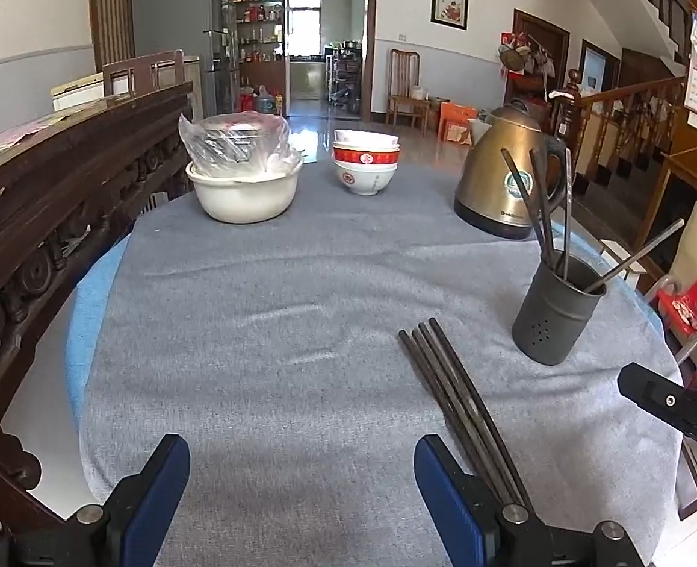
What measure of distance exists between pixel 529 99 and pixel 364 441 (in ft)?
17.533

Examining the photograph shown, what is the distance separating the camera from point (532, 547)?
0.188 ft

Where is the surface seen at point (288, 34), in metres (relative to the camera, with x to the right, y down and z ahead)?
(-0.584, -3.066, 3.714)

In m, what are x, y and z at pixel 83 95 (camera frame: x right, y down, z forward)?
(-1.136, -0.930, 1.208)

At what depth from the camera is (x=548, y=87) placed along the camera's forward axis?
164.48 inches

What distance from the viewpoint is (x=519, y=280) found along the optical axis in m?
0.488

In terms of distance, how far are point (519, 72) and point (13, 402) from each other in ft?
18.378

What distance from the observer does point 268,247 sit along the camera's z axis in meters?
0.486

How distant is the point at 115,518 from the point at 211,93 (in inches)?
117.22

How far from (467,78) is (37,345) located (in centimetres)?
512.4

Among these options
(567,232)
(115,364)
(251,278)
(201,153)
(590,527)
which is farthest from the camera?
(201,153)

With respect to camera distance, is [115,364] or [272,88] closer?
[115,364]

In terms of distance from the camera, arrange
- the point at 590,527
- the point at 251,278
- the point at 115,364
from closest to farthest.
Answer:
the point at 590,527
the point at 115,364
the point at 251,278

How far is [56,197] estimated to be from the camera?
1.135 ft

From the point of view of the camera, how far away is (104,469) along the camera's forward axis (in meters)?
0.206

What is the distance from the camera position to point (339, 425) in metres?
0.274

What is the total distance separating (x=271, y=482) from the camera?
225 mm

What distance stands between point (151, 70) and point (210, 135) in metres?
1.238

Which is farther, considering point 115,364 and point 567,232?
point 567,232

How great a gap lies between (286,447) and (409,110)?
460.3cm

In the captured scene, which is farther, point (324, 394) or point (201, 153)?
point (201, 153)

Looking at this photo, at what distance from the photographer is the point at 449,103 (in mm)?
3847

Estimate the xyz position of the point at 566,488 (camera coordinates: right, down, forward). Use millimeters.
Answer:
(192, 160, 238)
